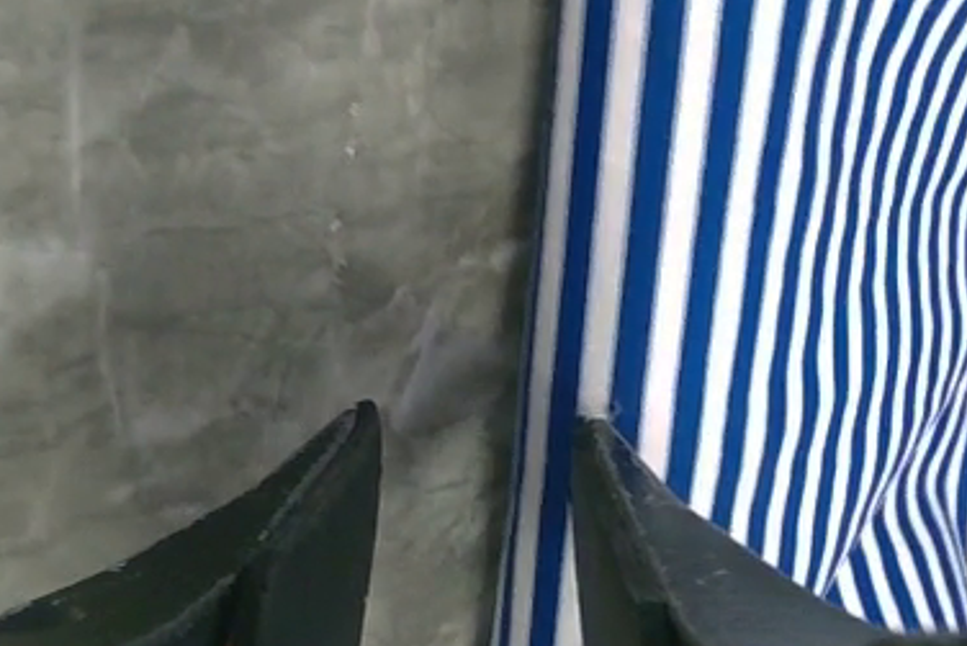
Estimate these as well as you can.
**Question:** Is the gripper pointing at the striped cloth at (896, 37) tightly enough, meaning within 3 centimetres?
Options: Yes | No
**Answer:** No

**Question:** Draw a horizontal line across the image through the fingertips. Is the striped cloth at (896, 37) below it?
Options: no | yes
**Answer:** no

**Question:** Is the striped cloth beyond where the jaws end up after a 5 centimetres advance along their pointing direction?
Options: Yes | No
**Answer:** Yes

